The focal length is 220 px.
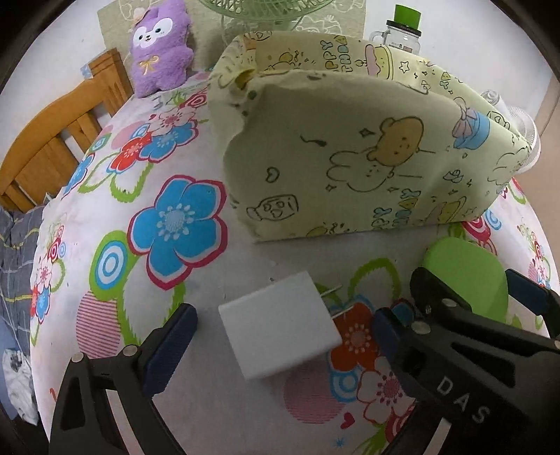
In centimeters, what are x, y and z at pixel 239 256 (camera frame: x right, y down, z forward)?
(-2.6, 0.7, 12.9)

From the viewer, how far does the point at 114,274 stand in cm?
12.2

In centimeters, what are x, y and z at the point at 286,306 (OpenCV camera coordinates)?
(0.1, 2.7, 9.1)

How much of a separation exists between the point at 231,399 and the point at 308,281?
3.02 inches

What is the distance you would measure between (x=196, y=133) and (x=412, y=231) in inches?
8.80

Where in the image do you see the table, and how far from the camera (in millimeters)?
(104, 195), 159 millimeters

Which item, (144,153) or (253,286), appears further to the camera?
(144,153)

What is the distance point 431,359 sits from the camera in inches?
1.74

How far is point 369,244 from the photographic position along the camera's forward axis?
0.13 meters

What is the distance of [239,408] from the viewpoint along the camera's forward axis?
0.290 ft

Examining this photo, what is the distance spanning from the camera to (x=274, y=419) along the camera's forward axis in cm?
8.6

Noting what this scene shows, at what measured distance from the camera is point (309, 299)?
0.09m

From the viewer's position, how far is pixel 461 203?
103 mm

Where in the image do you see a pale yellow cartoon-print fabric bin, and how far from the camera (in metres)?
(368, 164), 0.073 metres

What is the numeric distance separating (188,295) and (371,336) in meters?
0.11

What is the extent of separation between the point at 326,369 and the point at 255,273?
2.66 inches

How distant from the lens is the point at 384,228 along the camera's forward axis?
125 millimetres

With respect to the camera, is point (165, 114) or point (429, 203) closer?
point (429, 203)

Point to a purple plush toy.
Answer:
(159, 46)

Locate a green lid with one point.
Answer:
(468,274)

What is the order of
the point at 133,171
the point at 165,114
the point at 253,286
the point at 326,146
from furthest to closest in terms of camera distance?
the point at 165,114 → the point at 133,171 → the point at 253,286 → the point at 326,146

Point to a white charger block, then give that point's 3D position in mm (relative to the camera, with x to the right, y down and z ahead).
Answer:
(281,332), at (0, 37, 86)
